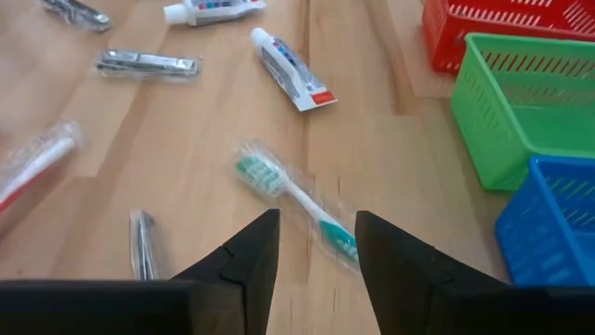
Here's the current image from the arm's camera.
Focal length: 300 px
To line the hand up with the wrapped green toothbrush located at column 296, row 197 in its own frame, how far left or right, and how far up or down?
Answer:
Left 1.0 cm; down 2.8 cm
